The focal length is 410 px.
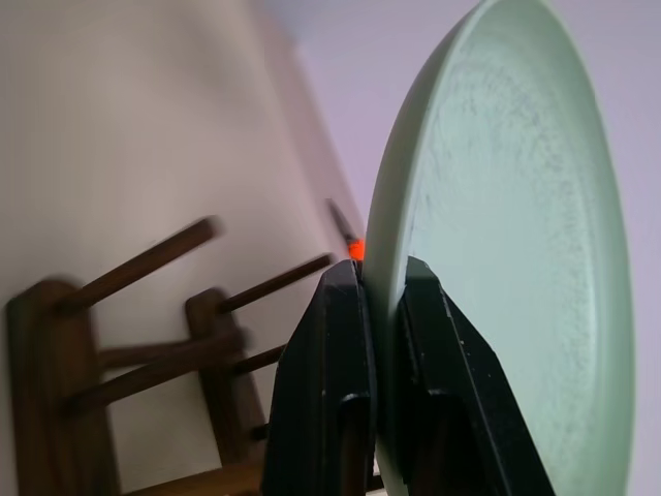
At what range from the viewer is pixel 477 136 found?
143 mm

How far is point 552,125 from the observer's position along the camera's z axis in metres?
0.176

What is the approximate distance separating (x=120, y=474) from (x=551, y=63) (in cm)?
24.5

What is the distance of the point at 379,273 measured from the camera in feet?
0.248

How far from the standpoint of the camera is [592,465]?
0.581 feet

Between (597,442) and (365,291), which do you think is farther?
(597,442)

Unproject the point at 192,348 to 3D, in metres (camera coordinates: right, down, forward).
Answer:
(-0.046, 0.035, 0.143)

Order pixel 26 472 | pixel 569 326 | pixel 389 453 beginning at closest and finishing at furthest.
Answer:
1. pixel 389 453
2. pixel 26 472
3. pixel 569 326

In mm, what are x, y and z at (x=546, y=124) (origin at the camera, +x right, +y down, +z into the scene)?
(96, -53, 174)

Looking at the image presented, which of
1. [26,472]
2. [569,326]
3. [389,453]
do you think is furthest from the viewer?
[569,326]

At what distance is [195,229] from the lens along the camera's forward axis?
0.142 m

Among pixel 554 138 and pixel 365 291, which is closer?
pixel 365 291

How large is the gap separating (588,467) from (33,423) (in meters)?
0.225

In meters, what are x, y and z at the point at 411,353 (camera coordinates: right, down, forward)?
(0.014, 0.017, 0.065)

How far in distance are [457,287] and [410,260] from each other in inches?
2.31

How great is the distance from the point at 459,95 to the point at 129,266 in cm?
12.9

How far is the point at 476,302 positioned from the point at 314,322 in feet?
0.296

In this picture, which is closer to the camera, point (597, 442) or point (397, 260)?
point (397, 260)

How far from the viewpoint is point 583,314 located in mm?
203

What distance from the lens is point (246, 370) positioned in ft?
0.804

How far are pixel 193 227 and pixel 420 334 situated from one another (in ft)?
0.331

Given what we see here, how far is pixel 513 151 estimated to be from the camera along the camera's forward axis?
160 millimetres

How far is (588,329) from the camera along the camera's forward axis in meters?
0.204
